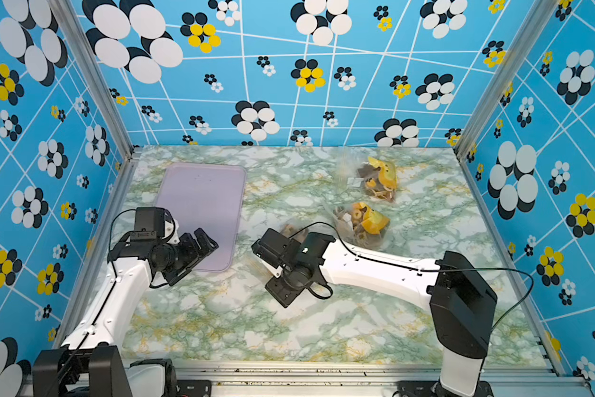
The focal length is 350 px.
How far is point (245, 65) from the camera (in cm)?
102.4
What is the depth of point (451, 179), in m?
1.147
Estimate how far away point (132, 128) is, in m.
1.198
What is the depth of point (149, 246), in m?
0.613
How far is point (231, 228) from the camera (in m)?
1.044
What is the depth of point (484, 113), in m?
1.112
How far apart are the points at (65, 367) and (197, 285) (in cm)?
49.4
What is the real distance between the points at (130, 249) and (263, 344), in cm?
41.6
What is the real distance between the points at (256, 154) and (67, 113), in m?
0.580
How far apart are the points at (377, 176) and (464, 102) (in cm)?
37.0
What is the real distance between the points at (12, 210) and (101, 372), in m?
0.506
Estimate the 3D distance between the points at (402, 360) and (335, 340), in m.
0.156
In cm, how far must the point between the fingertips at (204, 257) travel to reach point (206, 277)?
10.4
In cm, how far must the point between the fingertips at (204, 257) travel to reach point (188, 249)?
10.4
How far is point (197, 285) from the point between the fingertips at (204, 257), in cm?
11.1
